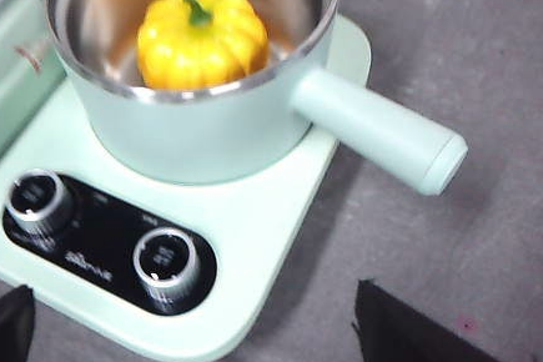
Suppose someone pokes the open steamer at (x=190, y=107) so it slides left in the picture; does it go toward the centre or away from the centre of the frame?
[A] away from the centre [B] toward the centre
A
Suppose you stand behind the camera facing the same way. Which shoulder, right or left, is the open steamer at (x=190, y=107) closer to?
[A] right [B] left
B
